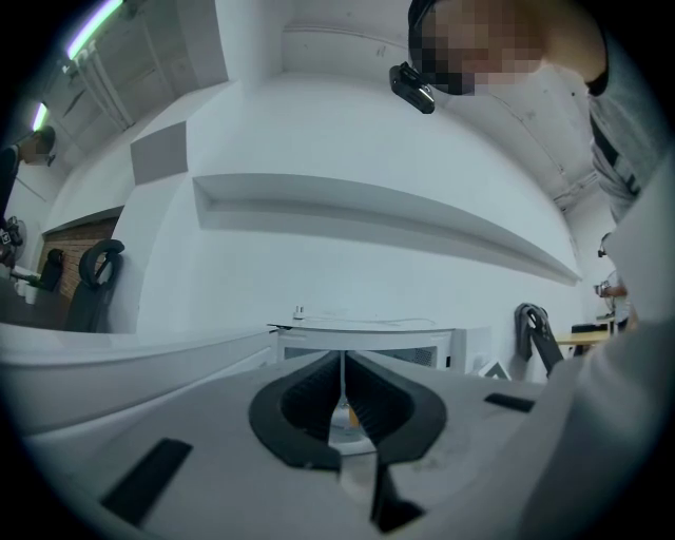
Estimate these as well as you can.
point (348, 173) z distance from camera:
0.513 meters
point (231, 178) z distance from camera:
0.478 meters
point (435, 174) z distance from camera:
0.594 meters
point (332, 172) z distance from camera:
0.505 meters
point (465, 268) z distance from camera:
0.694 meters
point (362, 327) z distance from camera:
0.548 meters
